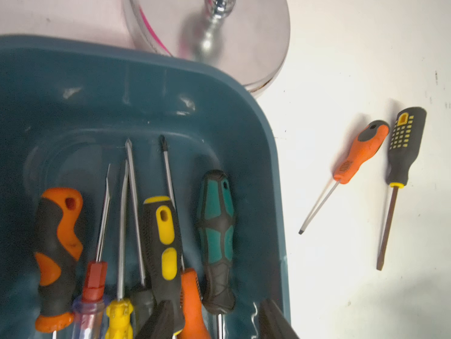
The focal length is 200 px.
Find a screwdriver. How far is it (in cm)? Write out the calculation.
Position in the image: (410, 122)
Opposite edges: (378, 269), (412, 107)
Size in the image = sqrt((412 - 378)**2 + (269 - 107)**2) = 166 px
Physical size ~ 19.7 cm
Depth = focal length * physical size / size in the image = 200 * 19.7 / 166 = 23.7 cm
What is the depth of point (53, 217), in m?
0.119
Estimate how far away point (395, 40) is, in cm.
28.8
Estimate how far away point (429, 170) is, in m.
0.290
